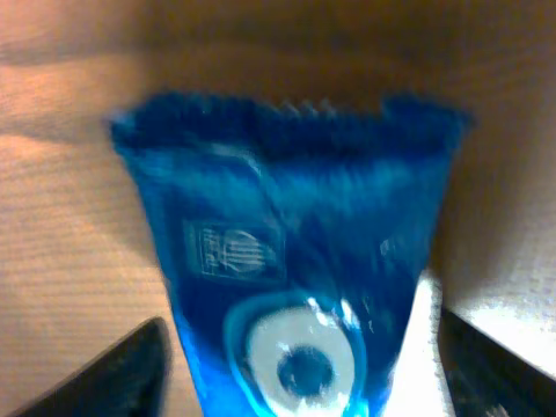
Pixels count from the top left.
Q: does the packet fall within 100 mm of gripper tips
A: yes
